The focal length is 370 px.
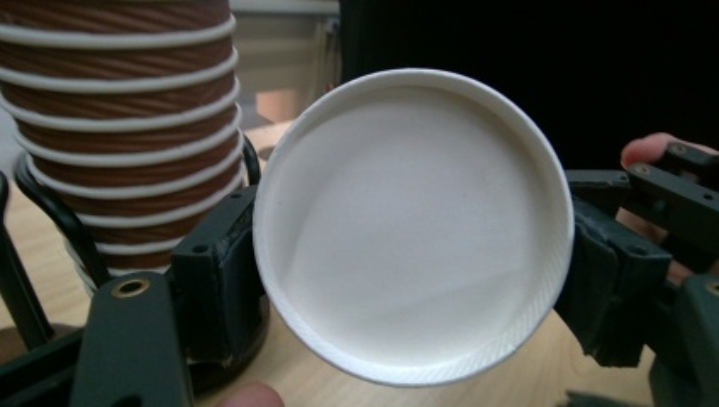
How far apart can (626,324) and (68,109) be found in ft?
0.543

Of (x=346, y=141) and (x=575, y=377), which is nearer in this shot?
(x=346, y=141)

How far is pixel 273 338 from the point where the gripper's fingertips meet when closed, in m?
0.172

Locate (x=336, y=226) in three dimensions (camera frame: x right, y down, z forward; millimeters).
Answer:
(-5, 6, 88)

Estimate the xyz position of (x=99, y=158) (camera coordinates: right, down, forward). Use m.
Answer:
(-0.092, -0.016, 0.130)

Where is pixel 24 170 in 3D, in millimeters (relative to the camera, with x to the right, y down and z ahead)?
(-133, -13, 146)

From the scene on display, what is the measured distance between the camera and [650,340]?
0.230 ft

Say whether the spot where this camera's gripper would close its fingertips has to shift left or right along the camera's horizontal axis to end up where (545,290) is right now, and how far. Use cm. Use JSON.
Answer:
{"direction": "right", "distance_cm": 2.9}

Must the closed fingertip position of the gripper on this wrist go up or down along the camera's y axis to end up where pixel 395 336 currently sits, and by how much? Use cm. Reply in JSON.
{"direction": "down", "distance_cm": 2.4}

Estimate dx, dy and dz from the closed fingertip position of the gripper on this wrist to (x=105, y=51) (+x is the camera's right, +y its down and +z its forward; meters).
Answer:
(-0.090, -0.054, 0.003)

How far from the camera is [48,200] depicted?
0.446 feet

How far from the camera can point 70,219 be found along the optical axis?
13.6 centimetres

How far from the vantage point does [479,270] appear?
84mm

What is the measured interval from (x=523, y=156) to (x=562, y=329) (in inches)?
10.17

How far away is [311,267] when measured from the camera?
0.286 ft

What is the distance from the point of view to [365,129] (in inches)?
3.41

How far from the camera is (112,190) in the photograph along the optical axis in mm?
137

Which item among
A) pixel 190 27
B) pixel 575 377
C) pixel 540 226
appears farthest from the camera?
pixel 575 377

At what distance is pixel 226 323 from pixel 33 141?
0.116 meters

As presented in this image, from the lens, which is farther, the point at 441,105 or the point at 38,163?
the point at 38,163

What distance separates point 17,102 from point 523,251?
6.45 inches

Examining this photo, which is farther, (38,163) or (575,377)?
(575,377)

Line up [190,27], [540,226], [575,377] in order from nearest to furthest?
[540,226]
[190,27]
[575,377]

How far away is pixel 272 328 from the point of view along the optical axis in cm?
25.3

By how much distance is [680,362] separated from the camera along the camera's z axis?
0.062m

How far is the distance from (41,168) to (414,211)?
5.70 inches

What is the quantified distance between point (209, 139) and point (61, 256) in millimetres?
226
